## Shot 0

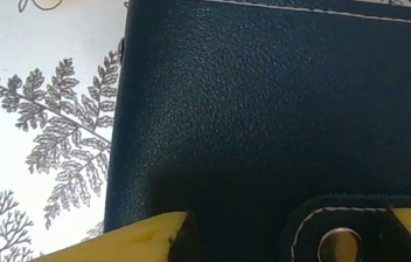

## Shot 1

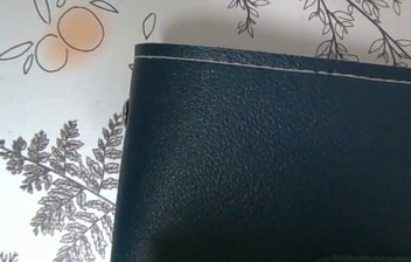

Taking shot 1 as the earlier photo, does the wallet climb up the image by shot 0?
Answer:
yes
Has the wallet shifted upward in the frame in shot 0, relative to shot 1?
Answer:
yes
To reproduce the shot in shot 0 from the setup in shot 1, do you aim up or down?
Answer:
down
